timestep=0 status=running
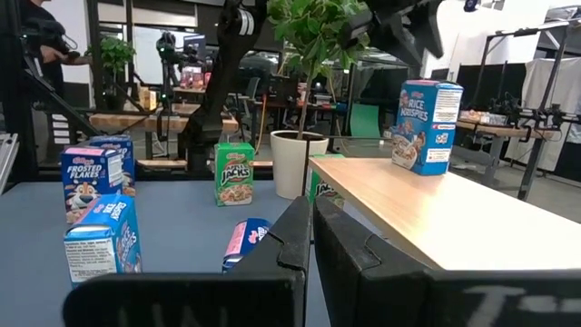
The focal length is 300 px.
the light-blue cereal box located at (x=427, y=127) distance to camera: 37.8 cm
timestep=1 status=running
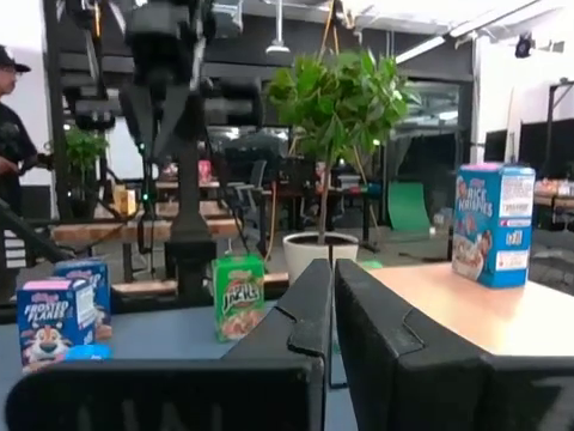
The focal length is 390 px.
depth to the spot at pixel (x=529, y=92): 492.1 cm
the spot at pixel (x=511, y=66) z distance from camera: 500.6 cm
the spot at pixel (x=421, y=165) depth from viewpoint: 518.3 cm
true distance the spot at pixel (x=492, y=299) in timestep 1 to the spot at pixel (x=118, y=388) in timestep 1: 38.1 cm
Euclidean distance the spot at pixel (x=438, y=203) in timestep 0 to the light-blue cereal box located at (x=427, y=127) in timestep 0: 11.9 cm
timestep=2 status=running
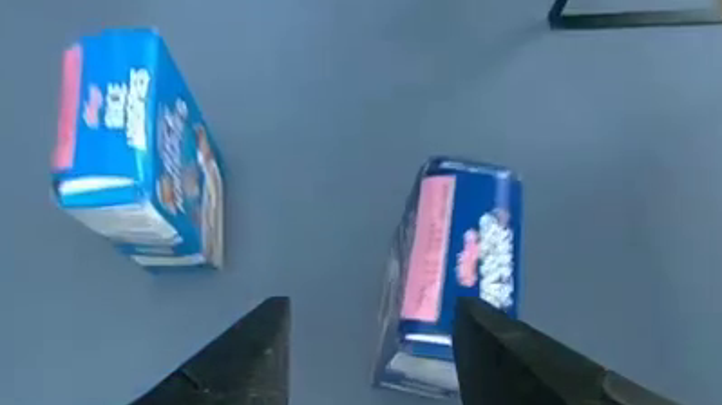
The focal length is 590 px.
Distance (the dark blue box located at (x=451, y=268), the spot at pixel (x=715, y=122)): 27.3 cm
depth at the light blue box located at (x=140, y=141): 22.1 cm
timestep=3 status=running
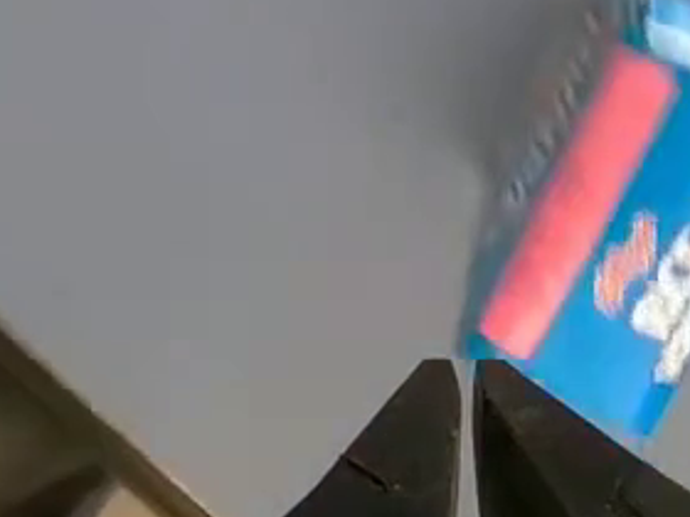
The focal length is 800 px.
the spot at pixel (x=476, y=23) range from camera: 24.1 cm
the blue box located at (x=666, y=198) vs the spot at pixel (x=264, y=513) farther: The spot at pixel (x=264, y=513)
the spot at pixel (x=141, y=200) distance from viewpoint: 29.6 cm
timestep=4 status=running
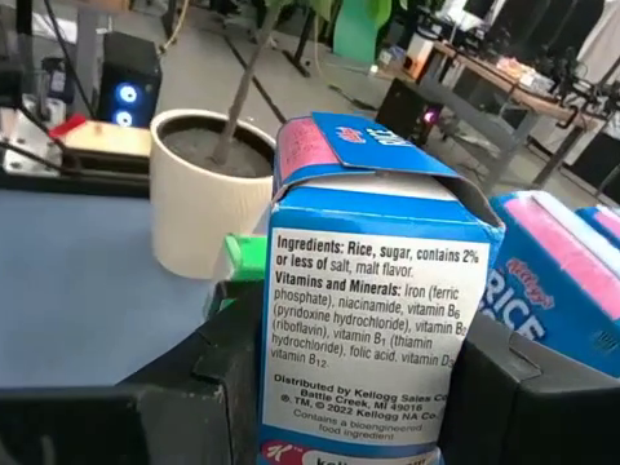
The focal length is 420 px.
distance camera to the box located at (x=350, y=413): 7.9 cm
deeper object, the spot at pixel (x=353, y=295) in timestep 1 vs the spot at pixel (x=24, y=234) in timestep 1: The spot at pixel (x=24, y=234) in timestep 1
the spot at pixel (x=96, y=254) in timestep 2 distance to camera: 33.1 cm
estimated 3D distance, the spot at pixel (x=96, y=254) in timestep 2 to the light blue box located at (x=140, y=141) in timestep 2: 14.0 cm
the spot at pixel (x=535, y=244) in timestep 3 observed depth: 13.1 cm
